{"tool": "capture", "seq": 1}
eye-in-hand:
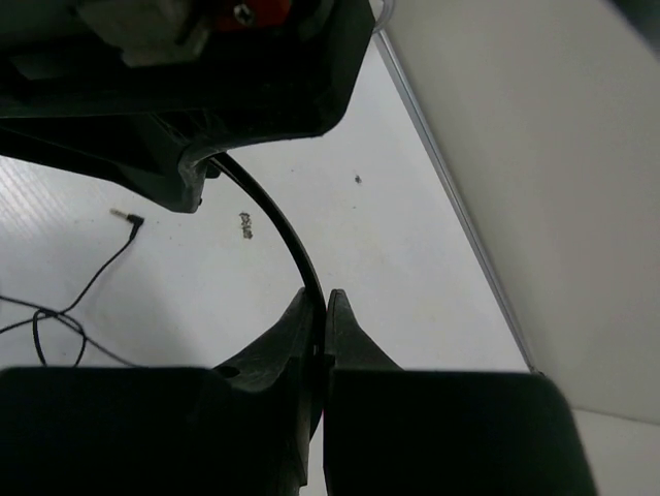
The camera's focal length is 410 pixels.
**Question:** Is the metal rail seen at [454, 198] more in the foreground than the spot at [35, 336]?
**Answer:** no

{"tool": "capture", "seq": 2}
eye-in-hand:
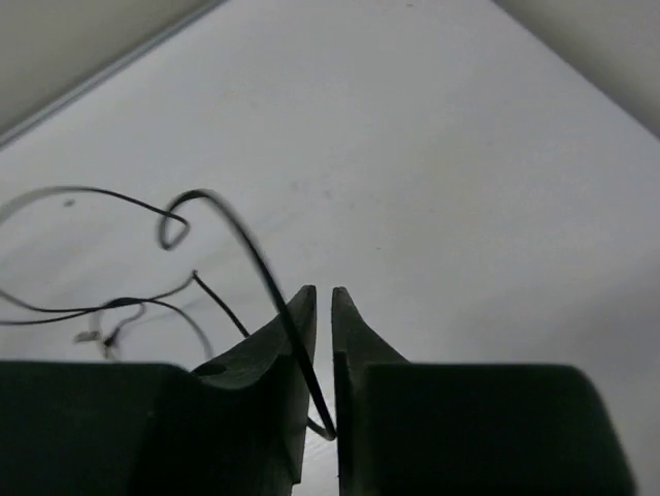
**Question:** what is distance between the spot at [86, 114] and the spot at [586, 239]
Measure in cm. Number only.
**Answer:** 58.4

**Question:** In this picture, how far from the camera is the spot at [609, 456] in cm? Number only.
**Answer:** 2.9

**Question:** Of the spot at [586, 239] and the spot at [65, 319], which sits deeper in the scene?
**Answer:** spot at [65, 319]

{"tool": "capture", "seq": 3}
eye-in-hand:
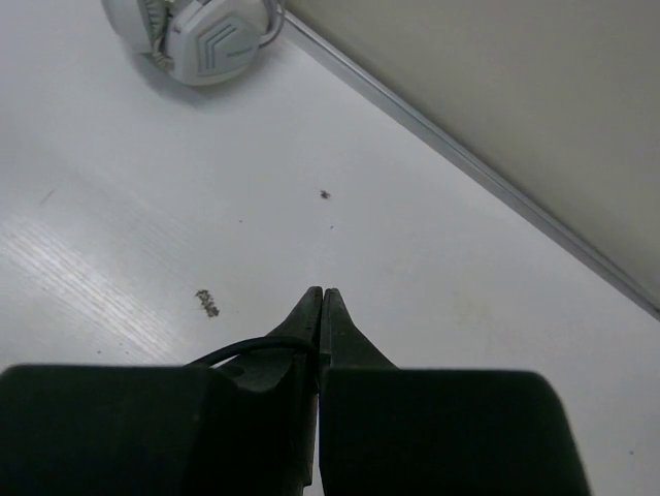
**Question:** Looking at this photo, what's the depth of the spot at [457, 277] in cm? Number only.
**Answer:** 46.3

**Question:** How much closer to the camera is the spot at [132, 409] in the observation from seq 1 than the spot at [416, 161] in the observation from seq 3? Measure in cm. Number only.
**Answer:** 46.3

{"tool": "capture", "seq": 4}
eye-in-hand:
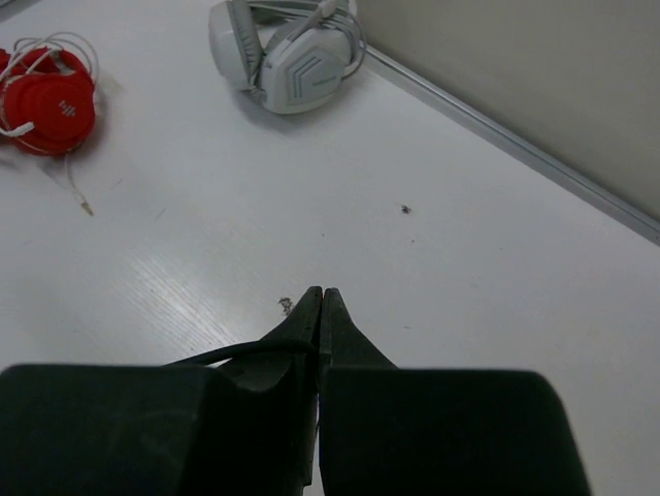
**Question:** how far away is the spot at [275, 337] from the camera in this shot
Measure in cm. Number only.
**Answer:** 9.6

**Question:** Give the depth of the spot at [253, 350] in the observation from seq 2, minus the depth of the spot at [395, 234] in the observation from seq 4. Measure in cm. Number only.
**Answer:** -34.7

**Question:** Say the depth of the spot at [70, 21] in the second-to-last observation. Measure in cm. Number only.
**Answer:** 42.1

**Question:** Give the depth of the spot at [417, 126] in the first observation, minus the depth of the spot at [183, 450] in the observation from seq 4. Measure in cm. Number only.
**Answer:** 57.5

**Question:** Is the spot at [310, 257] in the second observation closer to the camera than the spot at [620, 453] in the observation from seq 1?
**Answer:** yes

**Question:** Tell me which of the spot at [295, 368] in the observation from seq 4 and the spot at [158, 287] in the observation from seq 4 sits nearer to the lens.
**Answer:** spot at [295, 368] in the observation from seq 4

